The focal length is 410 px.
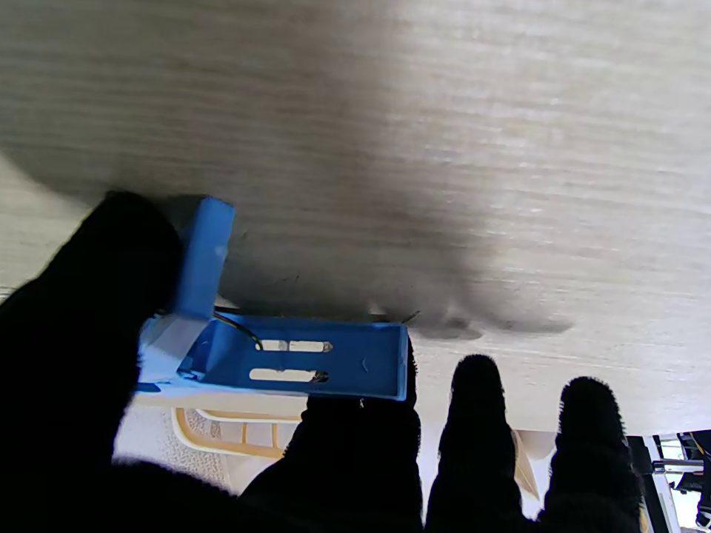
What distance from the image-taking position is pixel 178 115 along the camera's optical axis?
2.68 inches

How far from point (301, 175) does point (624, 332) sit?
145 mm

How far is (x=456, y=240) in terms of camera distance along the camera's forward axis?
102 mm

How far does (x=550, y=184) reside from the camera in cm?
8.2

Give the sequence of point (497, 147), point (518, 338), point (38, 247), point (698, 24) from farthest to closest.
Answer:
point (518, 338), point (38, 247), point (497, 147), point (698, 24)

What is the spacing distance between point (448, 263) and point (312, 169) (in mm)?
51

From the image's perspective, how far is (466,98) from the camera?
2.51 inches

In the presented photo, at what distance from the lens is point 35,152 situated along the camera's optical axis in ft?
0.256

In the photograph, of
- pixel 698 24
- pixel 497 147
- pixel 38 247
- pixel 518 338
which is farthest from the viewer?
pixel 518 338

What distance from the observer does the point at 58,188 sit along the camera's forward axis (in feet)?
0.290

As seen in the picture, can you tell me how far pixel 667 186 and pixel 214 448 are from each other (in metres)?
0.566

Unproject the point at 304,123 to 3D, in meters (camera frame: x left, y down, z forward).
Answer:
(0.009, -0.024, 0.069)

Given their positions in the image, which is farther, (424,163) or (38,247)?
(38,247)

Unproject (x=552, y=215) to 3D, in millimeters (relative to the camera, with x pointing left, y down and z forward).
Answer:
(-43, -11, 91)

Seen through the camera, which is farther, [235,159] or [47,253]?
[47,253]

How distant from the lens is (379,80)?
0.061m

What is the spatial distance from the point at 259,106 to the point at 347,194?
27mm

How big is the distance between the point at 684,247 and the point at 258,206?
0.104 m

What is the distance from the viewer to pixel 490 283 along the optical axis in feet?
0.407

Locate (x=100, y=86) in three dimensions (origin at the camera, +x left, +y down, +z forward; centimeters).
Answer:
(4.1, -2.9, 6.3)

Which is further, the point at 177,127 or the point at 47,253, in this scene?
the point at 47,253

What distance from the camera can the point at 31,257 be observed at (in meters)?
0.121
